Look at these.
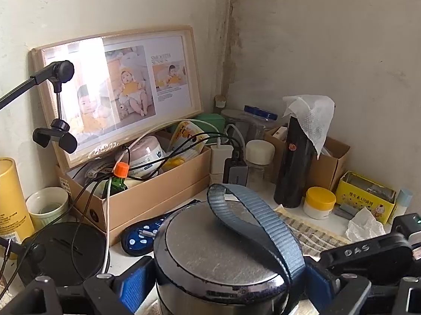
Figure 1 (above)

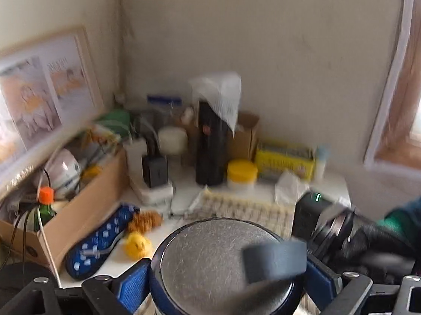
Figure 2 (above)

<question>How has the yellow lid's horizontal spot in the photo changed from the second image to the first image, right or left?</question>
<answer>right</answer>
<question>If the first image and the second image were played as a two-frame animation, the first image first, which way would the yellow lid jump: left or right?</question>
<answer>left</answer>
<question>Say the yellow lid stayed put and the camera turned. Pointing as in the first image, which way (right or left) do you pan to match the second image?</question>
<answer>right</answer>
